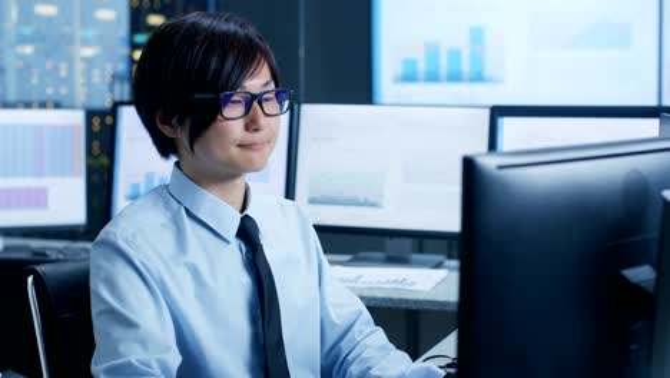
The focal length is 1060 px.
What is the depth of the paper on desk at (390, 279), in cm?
284.2
